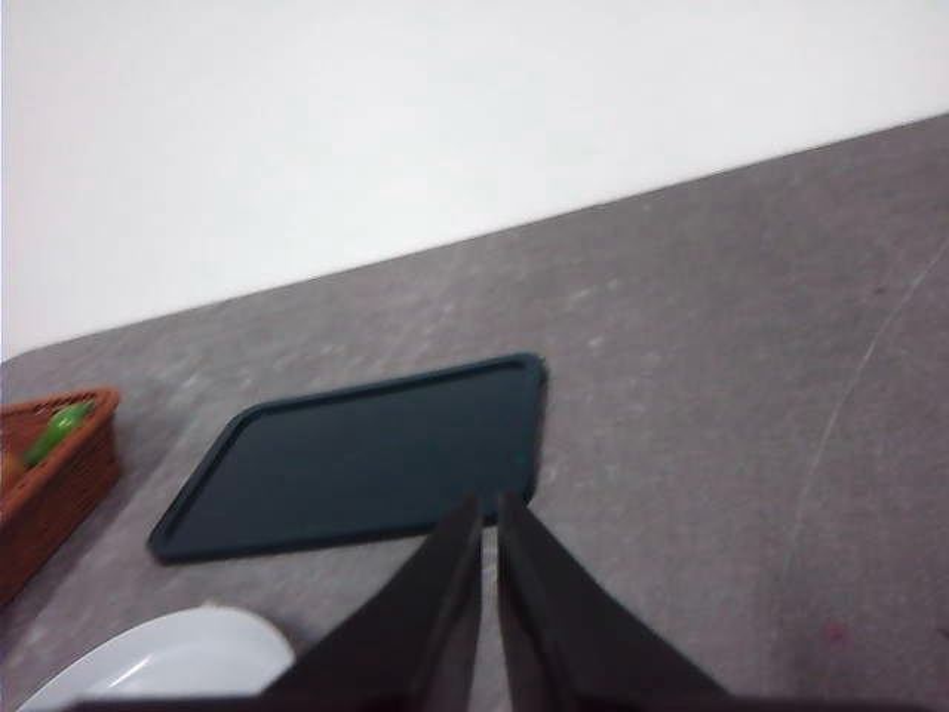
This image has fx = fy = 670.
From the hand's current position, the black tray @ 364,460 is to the left.
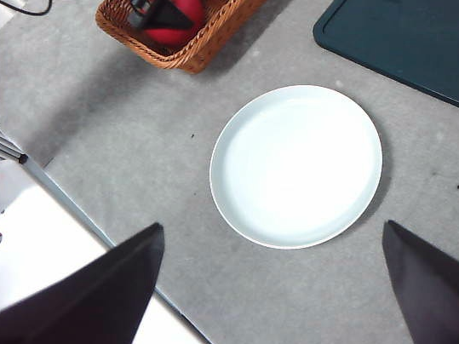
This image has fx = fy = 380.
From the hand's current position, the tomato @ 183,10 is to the left.
